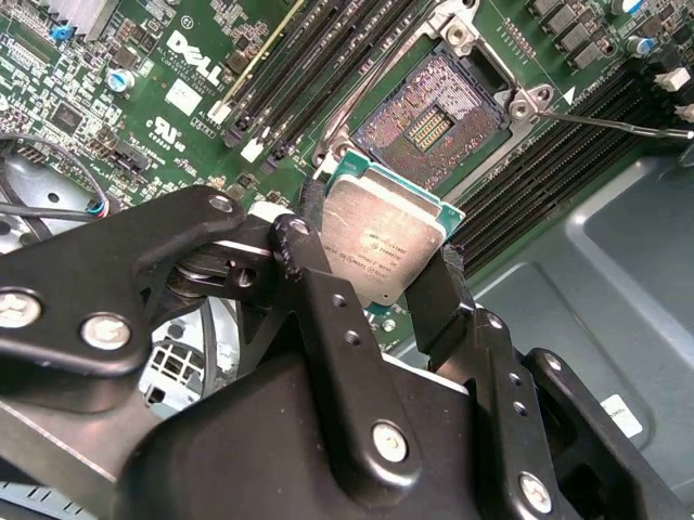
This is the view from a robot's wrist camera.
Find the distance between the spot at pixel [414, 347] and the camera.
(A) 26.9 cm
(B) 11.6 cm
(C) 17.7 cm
(A) 26.9 cm
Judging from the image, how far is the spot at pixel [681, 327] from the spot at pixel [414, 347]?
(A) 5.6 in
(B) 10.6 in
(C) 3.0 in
(A) 5.6 in
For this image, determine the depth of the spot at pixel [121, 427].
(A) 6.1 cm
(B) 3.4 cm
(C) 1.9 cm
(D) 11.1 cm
(A) 6.1 cm
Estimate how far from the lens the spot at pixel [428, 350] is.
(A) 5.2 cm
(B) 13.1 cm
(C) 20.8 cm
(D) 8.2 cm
(B) 13.1 cm
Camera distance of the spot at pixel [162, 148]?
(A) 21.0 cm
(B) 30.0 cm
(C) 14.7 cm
(A) 21.0 cm
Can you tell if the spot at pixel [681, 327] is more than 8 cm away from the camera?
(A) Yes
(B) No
(A) Yes
